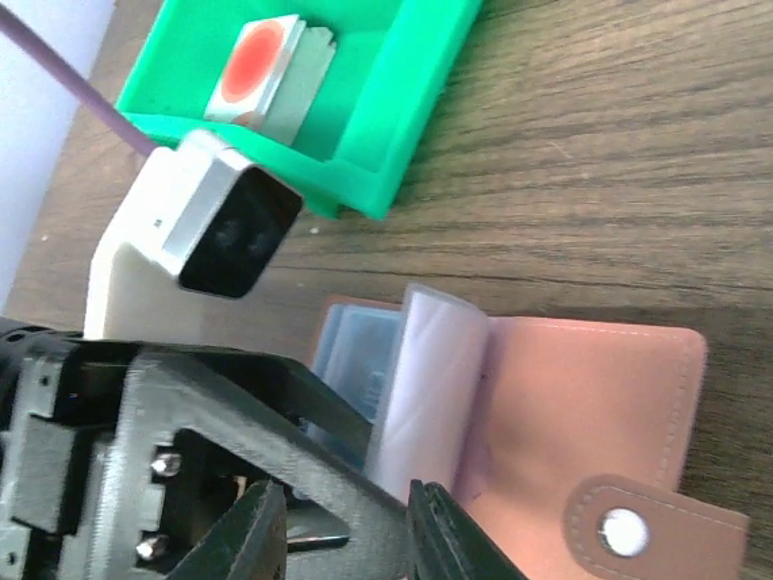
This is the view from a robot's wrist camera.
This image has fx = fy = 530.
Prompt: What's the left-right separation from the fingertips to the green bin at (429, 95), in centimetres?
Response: right: 3.3 centimetres

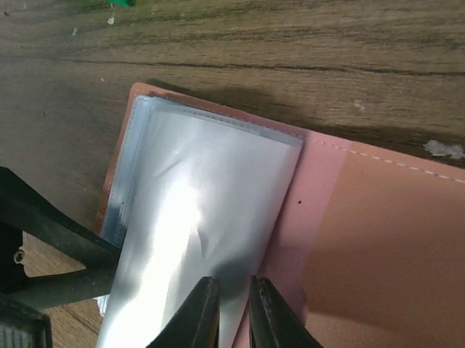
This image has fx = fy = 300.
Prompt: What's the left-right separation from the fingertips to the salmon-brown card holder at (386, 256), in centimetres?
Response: right: 4.3 centimetres

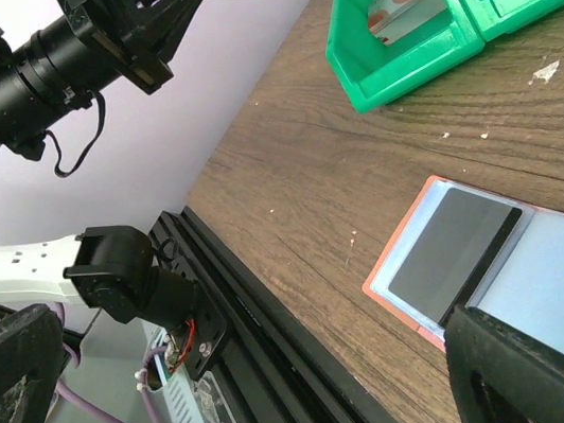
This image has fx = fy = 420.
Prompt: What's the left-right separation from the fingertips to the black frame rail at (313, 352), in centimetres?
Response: right: 5.0 centimetres

